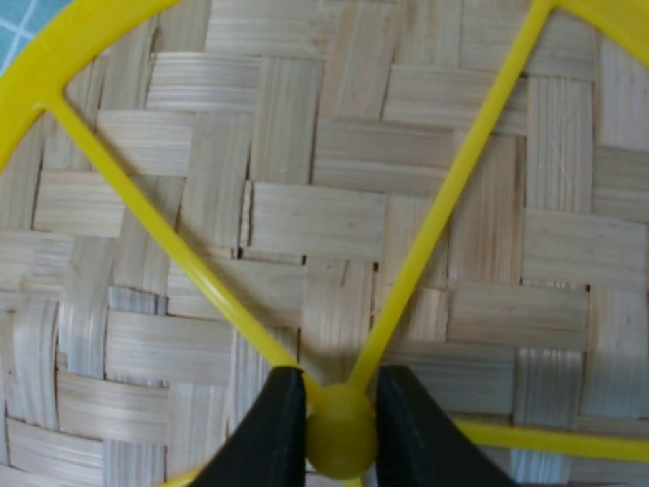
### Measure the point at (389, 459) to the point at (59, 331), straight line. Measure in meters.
Straight line: 0.084 m.

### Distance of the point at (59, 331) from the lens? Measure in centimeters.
Estimated at 14.1 cm.

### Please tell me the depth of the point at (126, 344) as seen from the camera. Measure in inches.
The depth is 5.5 in.

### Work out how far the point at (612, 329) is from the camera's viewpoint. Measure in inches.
5.3 in.

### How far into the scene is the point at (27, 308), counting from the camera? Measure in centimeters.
Around 14.4 cm.

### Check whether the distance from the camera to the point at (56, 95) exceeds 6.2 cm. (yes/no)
yes

